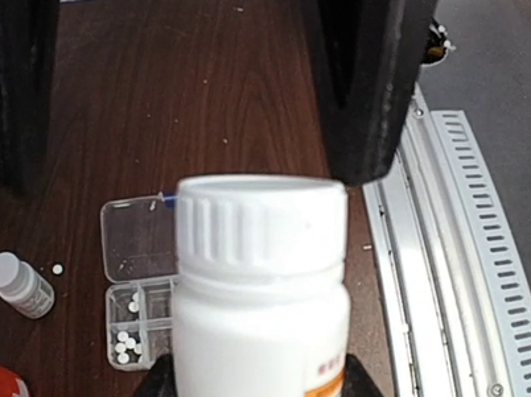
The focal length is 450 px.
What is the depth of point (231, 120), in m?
0.439
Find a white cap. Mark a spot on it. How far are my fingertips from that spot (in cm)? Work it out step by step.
Where the fingertips would meet: pixel (257, 378), depth ≈ 9.3 cm
White cap: pixel (242, 223), depth ≈ 6.4 cm
Ahead = object depth − fingertip depth = 6.4 − 9.3 = -2.9 cm
Right of the fingertips ≈ -0.3 cm
Down from the fingertips ≈ -4.2 cm
Straight-line distance = √(ahead² + right² + down²) = √((-2.9)² + (-0.3)² + (-4.2)²) = 5.1 cm
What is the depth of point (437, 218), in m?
0.356
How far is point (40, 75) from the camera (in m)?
0.080
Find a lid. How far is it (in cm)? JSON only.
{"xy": [136, 226], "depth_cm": 36.4}
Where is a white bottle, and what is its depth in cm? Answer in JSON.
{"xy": [259, 296], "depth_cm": 6.3}
